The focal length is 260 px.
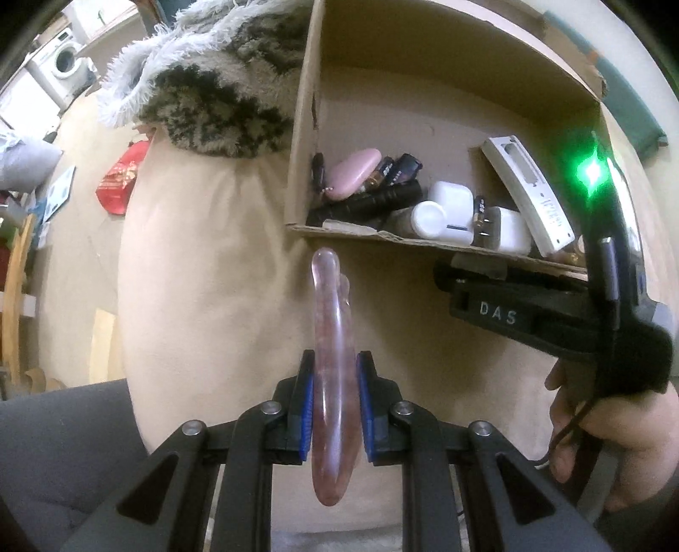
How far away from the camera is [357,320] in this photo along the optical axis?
187mm

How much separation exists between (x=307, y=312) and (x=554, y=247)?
21.5 centimetres

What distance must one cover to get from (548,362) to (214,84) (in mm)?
398

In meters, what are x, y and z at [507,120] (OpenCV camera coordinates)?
(0.189, -0.186, 0.199)

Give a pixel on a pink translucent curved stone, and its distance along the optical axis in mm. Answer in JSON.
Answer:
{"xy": [325, 339], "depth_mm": 118}

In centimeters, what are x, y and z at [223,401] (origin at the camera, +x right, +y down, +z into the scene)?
(-8.3, 8.3, 16.7)

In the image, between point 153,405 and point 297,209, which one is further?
point 153,405

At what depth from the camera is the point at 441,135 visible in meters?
0.201

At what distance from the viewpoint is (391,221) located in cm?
19.2

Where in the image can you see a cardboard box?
[305, 128]

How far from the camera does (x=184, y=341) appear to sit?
6.85 inches

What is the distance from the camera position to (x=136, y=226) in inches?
7.72

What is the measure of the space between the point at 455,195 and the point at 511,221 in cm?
5.8

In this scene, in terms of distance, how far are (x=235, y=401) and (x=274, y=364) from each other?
42 mm

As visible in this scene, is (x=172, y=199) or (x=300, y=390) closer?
(x=300, y=390)

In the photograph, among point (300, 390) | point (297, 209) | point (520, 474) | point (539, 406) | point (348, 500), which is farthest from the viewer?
point (539, 406)

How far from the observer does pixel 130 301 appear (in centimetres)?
17.8

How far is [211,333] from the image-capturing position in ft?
0.581

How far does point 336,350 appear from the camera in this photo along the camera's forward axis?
11.4 cm
